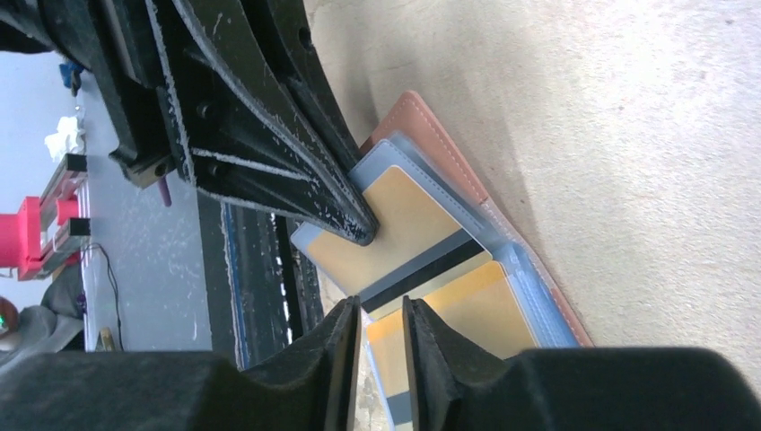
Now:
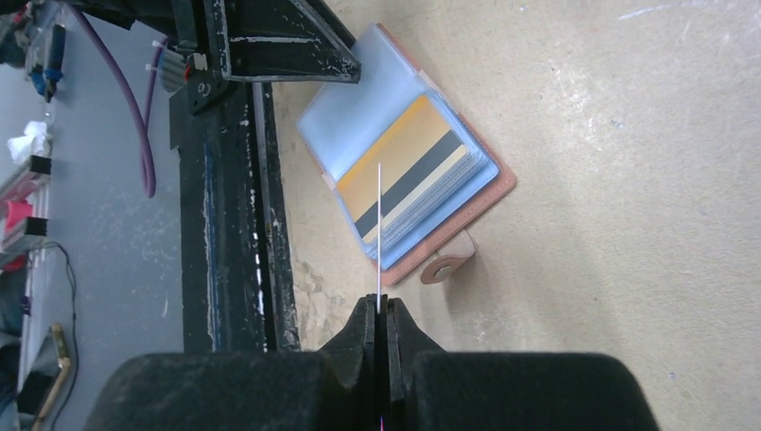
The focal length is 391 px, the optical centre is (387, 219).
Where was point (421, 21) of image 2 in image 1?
out of view
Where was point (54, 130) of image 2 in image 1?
[85, 124]
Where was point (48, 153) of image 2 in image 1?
[82, 150]
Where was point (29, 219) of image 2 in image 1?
[71, 220]
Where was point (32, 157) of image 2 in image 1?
[68, 156]
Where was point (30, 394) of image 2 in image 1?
hidden
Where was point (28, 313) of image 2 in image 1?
[85, 312]
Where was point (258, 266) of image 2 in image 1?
[285, 298]
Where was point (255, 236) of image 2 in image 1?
[278, 261]
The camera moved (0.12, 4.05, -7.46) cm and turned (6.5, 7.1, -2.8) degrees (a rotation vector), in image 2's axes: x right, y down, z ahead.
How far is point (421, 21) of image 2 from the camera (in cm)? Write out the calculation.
In image 1: out of view, so can't triangulate
Estimated depth ≈ 26.6 cm
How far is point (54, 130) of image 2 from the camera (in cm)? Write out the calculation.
In image 1: (85, 124)
Lens distortion: small
Without the rotation = (85, 124) rotated by (-6.5, -7.1, 2.8) degrees = (13, 145)
Disparity in x = 13 − 54 = -41 px
Pixels from centre = 13 − 387 = -374 px
Depth = (focal length × move right − pixels from centre × move ahead) ÷ disparity = (391 × 0.12 − (-374) × (-7.46)) ÷ (-41) = (46.92 − 2790.04) ÷ (-41) = -2743.12 ÷ (-41) = 66.9 cm
